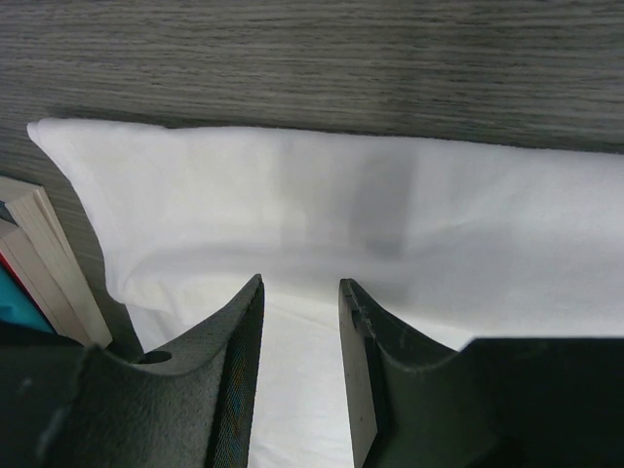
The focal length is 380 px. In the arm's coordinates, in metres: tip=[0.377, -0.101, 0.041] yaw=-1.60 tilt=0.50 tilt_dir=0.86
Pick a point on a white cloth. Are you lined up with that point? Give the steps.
White cloth: pixel (482, 239)
Spot straight below the gripper: (319, 259)
Offset right in the picture: about 0.059 m
Offset up in the picture: about 0.025 m
Picture right, in the arm's axes = (cos(yaw), sin(yaw)) = (cos(-1.60), sin(-1.60)) = (-0.029, -1.000)
Picture up, in the arm's axes = (-sin(yaw), cos(yaw)) = (1.000, -0.029)
Move = offset right * picture right + offset up * picture up = 0.059 * (-0.029, -1.000) + 0.025 * (1.000, -0.029) = (0.023, -0.060) m
Target = tip + move = (0.377, -0.101) + (0.023, -0.060) = (0.400, -0.161) m
Length of the move = sqrt(0.023^2 + (-0.060)^2) = 0.064 m
Lined up (within 0.02 m)? 0.064 >= 0.02, so no
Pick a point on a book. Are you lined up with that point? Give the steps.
Book: pixel (20, 258)
Spot straight below the gripper: (319, 259)
Offset right in the picture: about -0.190 m
Offset up in the picture: about -0.044 m
Picture right, in the arm's axes = (cos(yaw), sin(yaw)) = (cos(-1.60), sin(-1.60)) = (-0.029, -1.000)
Picture up, in the arm's axes = (-sin(yaw), cos(yaw)) = (1.000, -0.029)
Move = offset right * picture right + offset up * picture up = -0.190 * (-0.029, -1.000) + (-0.044) * (1.000, -0.029) = (-0.038, 0.191) m
Target = tip + move = (0.377, -0.101) + (-0.038, 0.191) = (0.339, 0.090) m
Length of the move = sqrt((-0.038)^2 + 0.191^2) = 0.195 m
Lined up (within 0.02 m)? 0.195 >= 0.02, so no
